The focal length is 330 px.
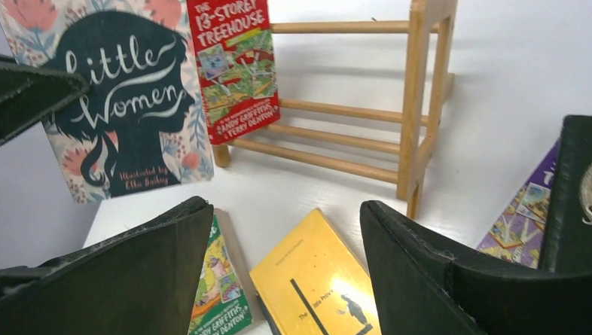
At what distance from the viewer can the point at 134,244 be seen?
8.8cm

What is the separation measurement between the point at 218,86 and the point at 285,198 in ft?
0.669

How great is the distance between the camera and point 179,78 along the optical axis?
272mm

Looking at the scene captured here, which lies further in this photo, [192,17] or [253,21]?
[253,21]

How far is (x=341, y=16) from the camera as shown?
1.952 feet

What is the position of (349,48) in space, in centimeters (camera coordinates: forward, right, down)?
(56.5, 9.2, -20.7)

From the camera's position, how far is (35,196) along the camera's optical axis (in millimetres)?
667

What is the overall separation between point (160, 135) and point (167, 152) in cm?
1.7

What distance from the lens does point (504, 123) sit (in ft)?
1.398

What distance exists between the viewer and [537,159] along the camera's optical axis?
398 millimetres

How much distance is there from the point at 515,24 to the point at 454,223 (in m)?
0.295

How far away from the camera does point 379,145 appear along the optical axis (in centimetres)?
44.5

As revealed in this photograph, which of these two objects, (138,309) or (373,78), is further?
(373,78)

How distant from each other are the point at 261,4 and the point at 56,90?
1.006 feet

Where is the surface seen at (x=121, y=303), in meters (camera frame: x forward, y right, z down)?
(0.070, -0.038, 0.030)

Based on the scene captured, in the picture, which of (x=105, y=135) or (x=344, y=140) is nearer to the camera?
(x=105, y=135)

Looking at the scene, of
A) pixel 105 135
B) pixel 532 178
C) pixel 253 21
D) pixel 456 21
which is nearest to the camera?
pixel 105 135

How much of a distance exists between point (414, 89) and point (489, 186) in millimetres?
208

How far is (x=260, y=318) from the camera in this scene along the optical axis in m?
0.475

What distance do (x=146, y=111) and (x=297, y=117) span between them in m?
0.318

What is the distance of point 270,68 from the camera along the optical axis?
0.502 meters

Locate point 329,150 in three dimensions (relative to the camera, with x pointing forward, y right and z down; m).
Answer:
(0.522, 0.053, -0.028)

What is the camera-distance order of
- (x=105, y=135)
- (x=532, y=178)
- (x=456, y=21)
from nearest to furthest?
(x=105, y=135) → (x=532, y=178) → (x=456, y=21)
